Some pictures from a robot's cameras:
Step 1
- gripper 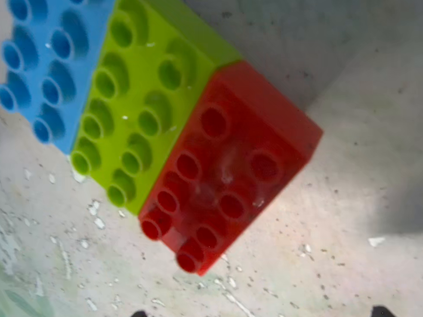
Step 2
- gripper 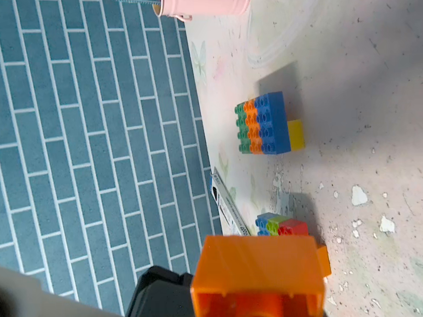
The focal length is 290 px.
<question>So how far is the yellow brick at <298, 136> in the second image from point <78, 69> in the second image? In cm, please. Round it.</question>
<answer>64 cm</answer>
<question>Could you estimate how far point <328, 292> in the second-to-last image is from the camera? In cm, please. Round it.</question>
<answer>13 cm</answer>
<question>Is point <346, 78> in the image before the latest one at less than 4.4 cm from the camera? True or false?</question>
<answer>false</answer>
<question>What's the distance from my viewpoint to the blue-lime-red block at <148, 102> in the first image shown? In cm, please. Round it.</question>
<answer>9 cm</answer>
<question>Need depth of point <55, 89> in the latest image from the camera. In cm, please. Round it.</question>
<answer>77 cm</answer>
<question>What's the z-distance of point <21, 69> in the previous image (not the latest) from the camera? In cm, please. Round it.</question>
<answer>10 cm</answer>
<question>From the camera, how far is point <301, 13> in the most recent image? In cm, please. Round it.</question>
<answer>30 cm</answer>
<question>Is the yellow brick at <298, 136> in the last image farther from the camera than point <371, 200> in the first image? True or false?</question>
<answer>true</answer>
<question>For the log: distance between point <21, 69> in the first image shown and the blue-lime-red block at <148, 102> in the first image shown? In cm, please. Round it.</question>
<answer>5 cm</answer>
